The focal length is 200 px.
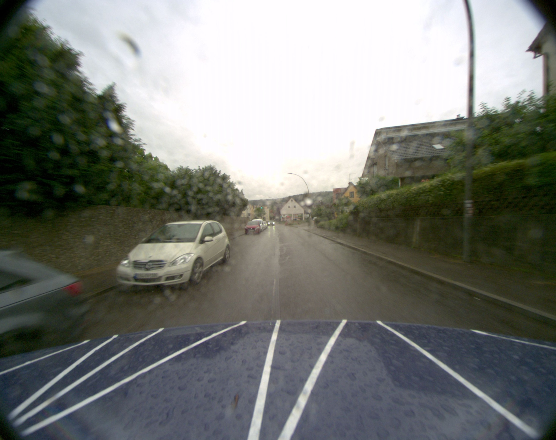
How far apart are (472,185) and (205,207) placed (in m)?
14.1

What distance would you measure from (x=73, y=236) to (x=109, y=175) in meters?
2.60

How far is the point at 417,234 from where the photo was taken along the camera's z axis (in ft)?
26.4

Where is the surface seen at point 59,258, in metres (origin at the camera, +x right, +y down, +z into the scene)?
(-6.34, 1.05, 5.64)

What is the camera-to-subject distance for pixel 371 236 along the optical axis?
475 inches

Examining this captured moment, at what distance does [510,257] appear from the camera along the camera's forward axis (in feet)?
15.8

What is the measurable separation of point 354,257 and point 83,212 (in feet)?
32.9

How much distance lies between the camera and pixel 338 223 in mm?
18778

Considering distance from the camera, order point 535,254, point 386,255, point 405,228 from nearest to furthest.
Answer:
point 535,254, point 386,255, point 405,228

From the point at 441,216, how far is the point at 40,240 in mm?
12351

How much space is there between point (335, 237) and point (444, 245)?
30.7ft

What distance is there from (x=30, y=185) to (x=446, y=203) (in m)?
12.2

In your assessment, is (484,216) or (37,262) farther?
(484,216)

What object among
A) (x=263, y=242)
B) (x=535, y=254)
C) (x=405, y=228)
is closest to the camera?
(x=535, y=254)

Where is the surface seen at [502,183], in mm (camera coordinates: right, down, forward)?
(5939, -1031, 5180)

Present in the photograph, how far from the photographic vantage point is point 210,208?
14739mm

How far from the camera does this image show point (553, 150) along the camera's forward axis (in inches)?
243

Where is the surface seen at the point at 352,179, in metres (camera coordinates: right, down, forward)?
(15.13, -8.75, 40.46)

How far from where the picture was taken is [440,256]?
270 inches

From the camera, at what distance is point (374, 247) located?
10121mm

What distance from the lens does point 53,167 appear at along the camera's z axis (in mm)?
4423

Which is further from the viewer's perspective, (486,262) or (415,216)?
(415,216)

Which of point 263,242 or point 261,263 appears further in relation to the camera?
point 263,242
